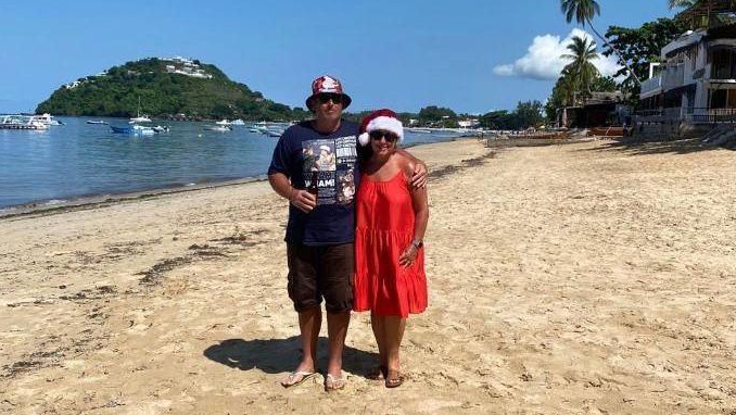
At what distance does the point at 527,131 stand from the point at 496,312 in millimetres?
60838

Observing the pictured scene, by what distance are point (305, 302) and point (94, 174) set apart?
93.9ft

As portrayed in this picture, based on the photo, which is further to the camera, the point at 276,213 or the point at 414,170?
the point at 276,213

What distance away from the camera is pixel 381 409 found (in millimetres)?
3652

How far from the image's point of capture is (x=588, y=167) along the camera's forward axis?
19.2 m

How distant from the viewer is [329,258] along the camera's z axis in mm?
3724

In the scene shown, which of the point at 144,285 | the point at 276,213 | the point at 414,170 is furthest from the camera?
the point at 276,213

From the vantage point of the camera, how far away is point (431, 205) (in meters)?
12.6

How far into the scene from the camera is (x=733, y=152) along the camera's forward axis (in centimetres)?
1711

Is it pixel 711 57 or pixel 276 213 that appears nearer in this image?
pixel 276 213

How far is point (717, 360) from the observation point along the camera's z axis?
4267 mm

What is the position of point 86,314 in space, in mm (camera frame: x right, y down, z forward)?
(-2485, 943, 5644)

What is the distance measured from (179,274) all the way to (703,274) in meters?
5.48

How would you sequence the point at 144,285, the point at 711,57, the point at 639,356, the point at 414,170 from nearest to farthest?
the point at 414,170 < the point at 639,356 < the point at 144,285 < the point at 711,57

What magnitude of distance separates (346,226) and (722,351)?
2.77 m

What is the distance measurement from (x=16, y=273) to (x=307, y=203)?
5612 mm

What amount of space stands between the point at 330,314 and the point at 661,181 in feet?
37.4

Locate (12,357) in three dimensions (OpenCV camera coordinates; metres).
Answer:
(-2.52, 1.06, 4.53)

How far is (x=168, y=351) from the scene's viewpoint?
4641 mm

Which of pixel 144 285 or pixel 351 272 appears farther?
pixel 144 285

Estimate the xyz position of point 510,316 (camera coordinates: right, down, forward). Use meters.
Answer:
(1.16, 0.89, 5.26)

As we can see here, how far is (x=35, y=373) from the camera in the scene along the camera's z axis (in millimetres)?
4218

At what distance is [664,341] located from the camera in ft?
15.2
